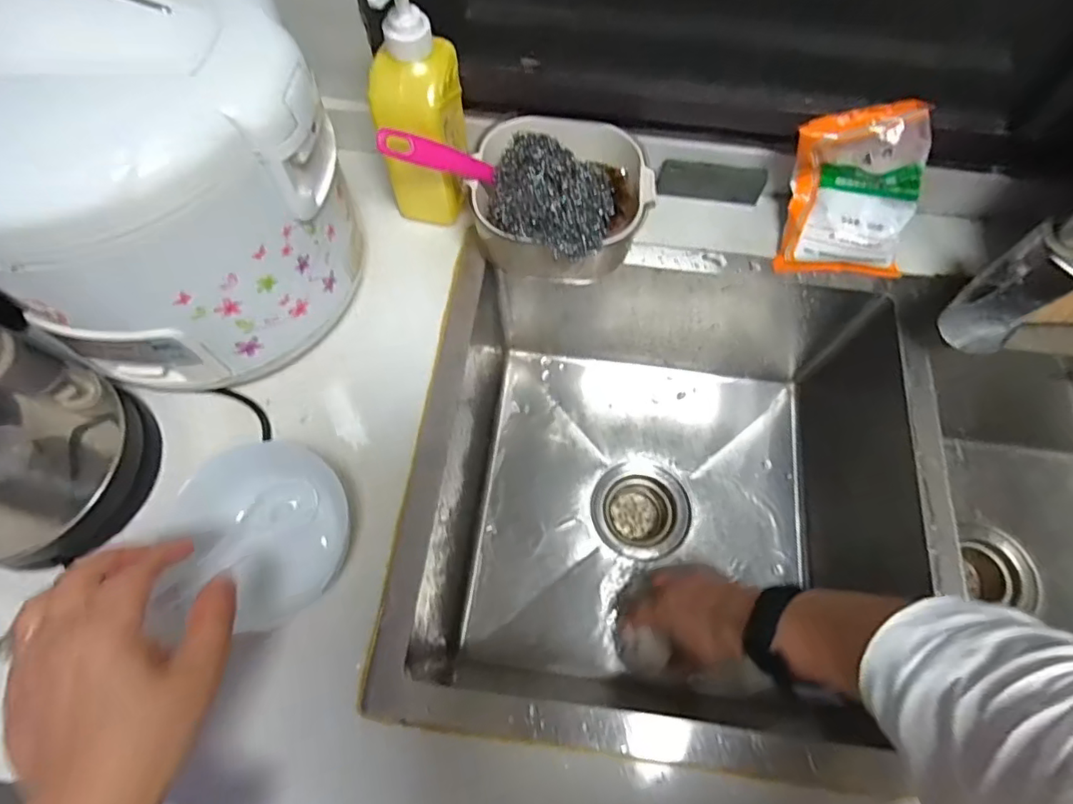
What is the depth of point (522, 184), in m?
0.44
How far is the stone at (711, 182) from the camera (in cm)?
56.2
